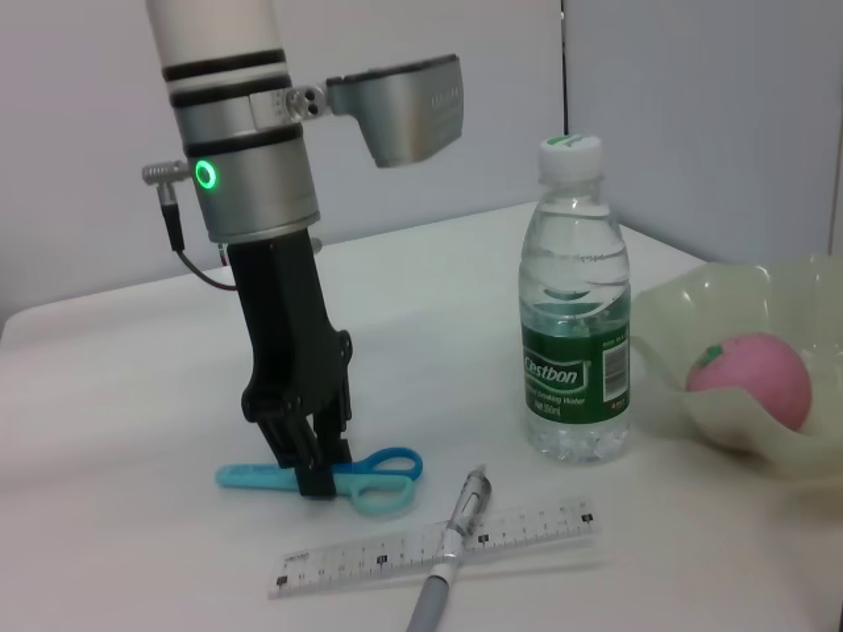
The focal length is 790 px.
[request] I'm wondering whether the bottle cap is less wide than 2 cm. Yes or no?
[reply] no
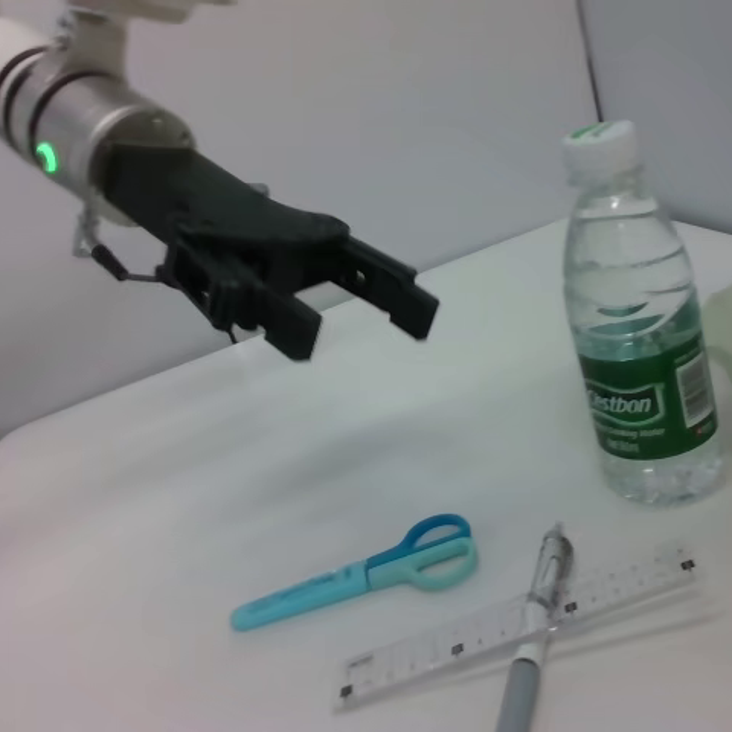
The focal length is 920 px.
[request] I'm wondering whether the bottle is less wide than 4 cm. Yes or no?
[reply] no
